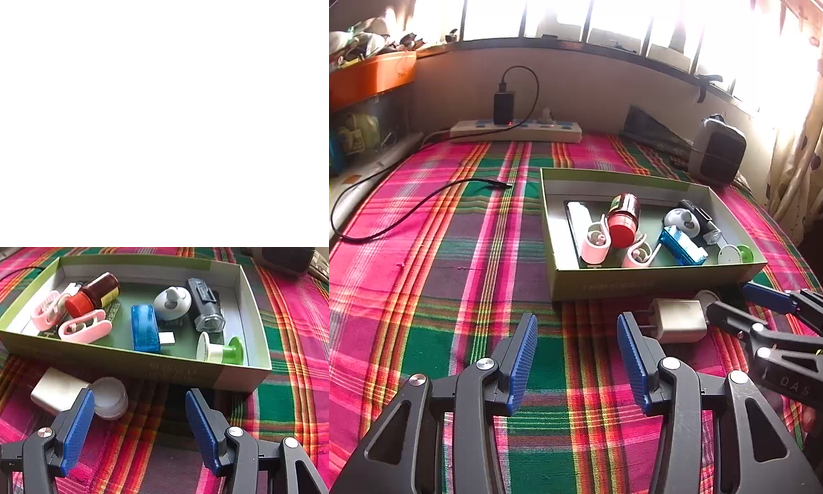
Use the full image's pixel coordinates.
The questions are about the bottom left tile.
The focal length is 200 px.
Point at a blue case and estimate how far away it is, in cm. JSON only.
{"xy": [145, 327], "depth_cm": 17.1}
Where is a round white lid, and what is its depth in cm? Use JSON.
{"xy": [110, 397], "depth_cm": 13.0}
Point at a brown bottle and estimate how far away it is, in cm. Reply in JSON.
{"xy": [95, 296], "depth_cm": 18.9}
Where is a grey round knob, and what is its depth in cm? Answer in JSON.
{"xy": [171, 302], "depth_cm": 18.4}
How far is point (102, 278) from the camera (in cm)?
19.8
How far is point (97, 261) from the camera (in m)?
0.24
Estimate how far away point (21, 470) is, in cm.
6.0
